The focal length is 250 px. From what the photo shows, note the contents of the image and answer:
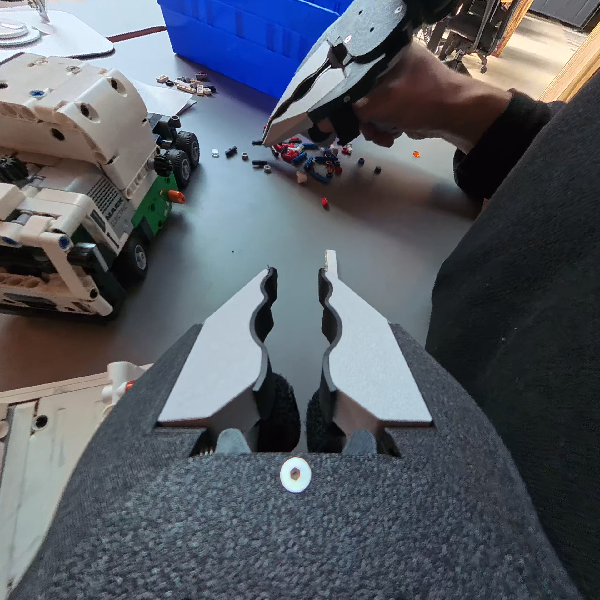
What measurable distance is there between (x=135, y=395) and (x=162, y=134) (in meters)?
0.27

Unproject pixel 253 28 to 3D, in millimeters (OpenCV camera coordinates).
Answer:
(-58, -337, 312)

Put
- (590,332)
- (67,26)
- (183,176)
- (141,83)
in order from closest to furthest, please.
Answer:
(590,332)
(183,176)
(141,83)
(67,26)

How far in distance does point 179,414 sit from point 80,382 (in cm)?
11.1

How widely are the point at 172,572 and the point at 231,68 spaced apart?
505mm

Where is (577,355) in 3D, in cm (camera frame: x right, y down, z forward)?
(11.0, 2.2, 10.0)

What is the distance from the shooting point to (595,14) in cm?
412.3

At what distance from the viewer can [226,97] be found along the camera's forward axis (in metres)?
0.35

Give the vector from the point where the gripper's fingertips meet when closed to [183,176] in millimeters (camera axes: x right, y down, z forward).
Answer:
(-108, -100, 80)

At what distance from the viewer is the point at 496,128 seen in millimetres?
248

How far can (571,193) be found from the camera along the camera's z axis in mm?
122

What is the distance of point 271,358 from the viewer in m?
0.17

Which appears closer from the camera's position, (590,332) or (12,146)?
(590,332)

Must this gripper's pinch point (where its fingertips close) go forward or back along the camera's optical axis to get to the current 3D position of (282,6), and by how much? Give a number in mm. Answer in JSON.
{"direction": "forward", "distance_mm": 128}

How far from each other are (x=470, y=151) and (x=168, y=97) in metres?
0.36

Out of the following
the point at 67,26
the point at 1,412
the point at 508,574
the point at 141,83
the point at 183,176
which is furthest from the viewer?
the point at 67,26

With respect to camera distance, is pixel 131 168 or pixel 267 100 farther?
pixel 267 100

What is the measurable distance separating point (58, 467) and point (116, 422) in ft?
0.33

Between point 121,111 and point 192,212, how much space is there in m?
0.09

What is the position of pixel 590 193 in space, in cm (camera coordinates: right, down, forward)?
(13.1, -4.8, 11.4)

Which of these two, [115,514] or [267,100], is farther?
[267,100]

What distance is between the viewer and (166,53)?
0.39m

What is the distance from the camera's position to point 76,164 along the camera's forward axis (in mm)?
134

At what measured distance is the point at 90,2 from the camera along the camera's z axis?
45.1 centimetres

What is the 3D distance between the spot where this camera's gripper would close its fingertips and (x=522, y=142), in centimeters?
27.5

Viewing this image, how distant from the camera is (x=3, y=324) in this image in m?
0.16

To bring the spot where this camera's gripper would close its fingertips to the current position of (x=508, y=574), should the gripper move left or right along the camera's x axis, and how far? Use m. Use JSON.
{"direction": "right", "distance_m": 0.032}
